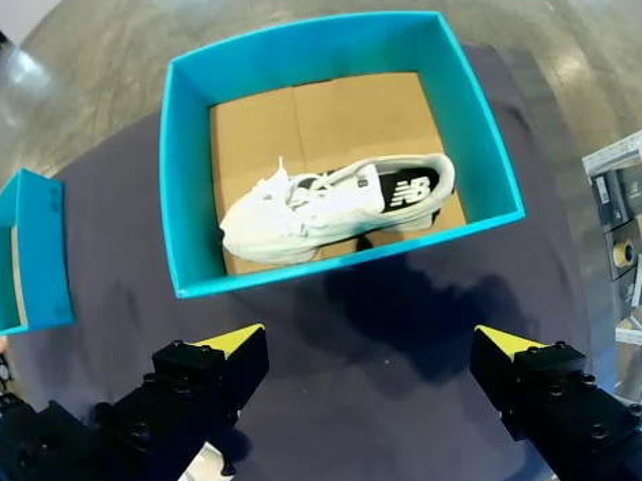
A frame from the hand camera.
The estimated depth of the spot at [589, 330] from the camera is 34.7 cm.
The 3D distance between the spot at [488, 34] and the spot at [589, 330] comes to 182.6 cm.
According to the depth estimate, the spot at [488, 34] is 123.4 cm from the camera.
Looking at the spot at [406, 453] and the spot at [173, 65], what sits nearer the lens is the spot at [173, 65].
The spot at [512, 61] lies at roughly 40.3 cm from the camera.
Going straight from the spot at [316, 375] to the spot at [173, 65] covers 46.7 cm.
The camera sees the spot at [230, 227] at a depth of 33.8 cm.
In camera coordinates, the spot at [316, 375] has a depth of 37.9 cm.
